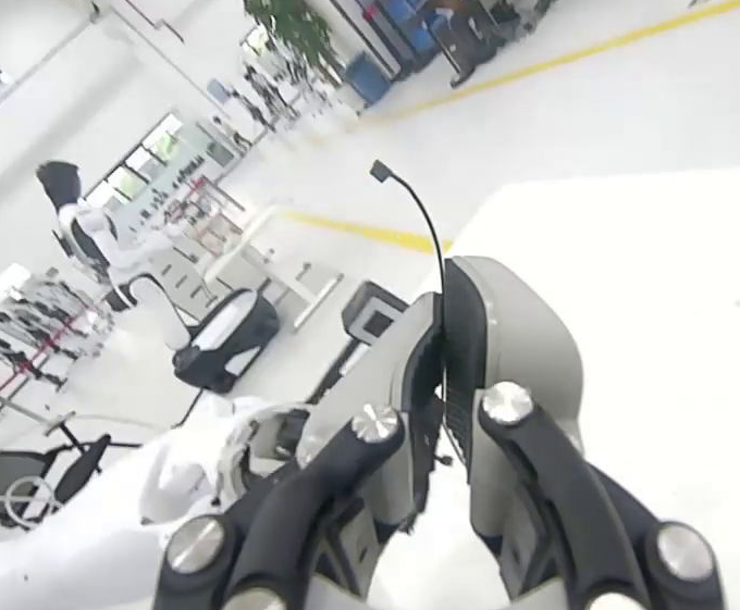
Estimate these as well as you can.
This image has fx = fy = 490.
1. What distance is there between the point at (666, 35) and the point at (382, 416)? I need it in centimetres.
281.7
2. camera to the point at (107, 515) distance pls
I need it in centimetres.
40.3
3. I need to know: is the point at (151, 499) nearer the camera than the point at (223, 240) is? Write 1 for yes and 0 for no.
1
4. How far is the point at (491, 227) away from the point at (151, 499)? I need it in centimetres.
62.1
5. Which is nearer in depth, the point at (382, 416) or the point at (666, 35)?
point at (382, 416)
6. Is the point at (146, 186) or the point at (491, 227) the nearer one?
point at (491, 227)
